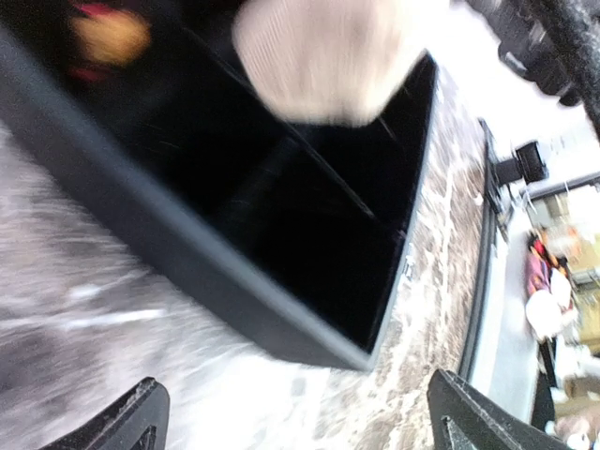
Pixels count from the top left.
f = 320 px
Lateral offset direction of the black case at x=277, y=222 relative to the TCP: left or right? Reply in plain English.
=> I'd say left.
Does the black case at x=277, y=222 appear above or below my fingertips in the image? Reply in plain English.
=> In the image, the black case at x=277, y=222 is above the fingertips.
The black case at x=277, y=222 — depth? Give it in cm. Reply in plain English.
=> The camera is 21.6 cm from the black case at x=277, y=222.
